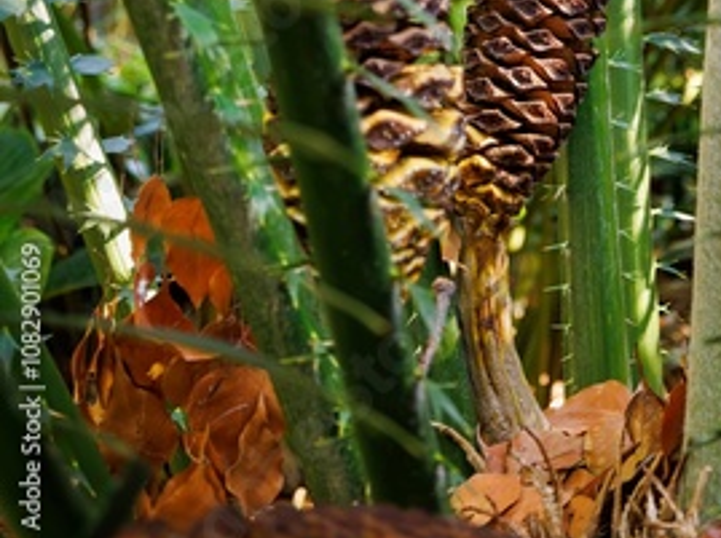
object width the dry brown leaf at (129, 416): 5cm
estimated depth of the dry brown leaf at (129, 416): 189cm
